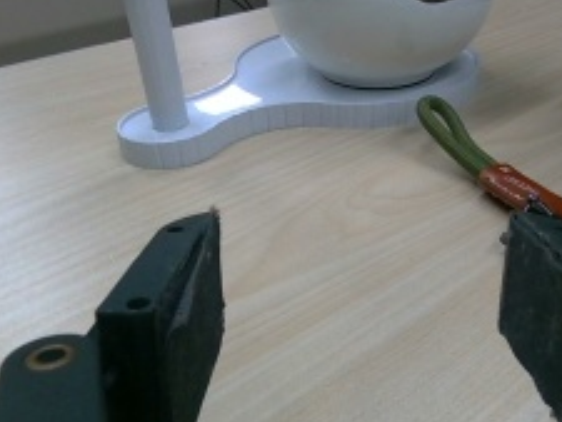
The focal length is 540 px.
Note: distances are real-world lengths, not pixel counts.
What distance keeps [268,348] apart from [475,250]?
92mm

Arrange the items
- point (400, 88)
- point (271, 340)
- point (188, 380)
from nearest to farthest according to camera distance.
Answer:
point (188, 380) < point (271, 340) < point (400, 88)

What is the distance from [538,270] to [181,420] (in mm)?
60

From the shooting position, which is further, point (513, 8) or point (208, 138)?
point (513, 8)

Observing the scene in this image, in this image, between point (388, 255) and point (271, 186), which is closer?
point (388, 255)

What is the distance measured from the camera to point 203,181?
0.270 meters

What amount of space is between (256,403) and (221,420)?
0.011 meters

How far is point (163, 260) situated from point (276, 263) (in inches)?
5.23

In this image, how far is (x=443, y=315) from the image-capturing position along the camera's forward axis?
183 millimetres

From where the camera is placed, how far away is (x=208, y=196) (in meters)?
0.258

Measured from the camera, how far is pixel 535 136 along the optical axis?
28.9 centimetres

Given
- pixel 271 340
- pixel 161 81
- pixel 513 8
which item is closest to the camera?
pixel 271 340

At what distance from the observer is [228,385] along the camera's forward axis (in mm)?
166

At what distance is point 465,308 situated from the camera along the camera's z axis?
0.608 ft

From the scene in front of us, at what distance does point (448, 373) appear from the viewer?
16.3 centimetres

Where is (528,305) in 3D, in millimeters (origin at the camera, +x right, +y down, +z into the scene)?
(43, 16, 91)

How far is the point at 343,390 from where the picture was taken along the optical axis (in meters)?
0.161

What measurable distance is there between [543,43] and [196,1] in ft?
3.914

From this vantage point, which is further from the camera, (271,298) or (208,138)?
(208,138)

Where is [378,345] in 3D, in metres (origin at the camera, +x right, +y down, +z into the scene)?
(0.032, 0.044, 0.174)

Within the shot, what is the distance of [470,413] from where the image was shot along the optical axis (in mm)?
151

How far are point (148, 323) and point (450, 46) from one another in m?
0.277

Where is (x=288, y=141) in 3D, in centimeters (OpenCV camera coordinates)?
(0.5, -3.8, 30.0)
